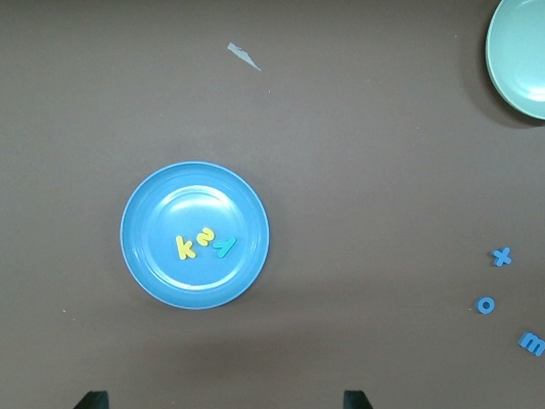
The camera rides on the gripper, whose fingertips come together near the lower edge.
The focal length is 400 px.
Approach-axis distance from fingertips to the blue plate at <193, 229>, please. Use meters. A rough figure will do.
0.39 meters.
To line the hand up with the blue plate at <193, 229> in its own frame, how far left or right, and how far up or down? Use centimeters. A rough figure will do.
7 centimeters to the left, 6 centimeters up.
